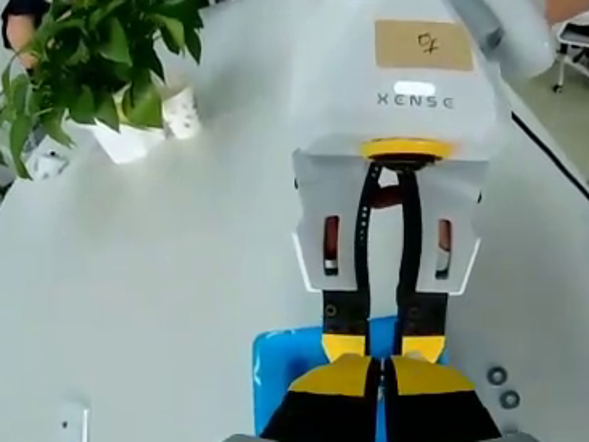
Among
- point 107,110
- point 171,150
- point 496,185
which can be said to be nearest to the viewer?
point 496,185

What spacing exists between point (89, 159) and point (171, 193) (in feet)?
1.008

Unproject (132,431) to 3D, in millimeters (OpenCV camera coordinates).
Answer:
(-164, 191, 247)

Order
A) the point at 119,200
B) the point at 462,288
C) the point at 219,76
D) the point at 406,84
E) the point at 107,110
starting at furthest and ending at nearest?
the point at 219,76
the point at 119,200
the point at 107,110
the point at 462,288
the point at 406,84

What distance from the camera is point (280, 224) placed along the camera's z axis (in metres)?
0.355

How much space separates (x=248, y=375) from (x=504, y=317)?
0.214 m

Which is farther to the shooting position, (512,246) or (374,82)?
(512,246)

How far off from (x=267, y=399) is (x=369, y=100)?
0.654 feet

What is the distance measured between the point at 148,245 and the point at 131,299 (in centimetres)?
7.3

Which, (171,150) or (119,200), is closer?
(119,200)

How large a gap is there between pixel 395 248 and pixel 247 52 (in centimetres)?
63.7

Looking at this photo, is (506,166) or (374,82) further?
(506,166)

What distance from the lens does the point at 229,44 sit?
814 mm

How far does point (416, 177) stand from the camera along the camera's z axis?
138mm

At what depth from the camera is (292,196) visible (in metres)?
0.376

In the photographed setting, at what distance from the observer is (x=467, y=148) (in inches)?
3.30

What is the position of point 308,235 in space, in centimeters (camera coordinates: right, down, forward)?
(0.6, 0.6, 15.4)

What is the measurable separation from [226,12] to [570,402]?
145.8 centimetres

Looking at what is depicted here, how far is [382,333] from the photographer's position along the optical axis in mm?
216

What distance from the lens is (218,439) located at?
0.756 ft

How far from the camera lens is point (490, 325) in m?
0.228

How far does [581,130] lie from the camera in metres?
1.217

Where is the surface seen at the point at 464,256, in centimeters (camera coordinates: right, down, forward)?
(7.5, 1.7, 13.8)
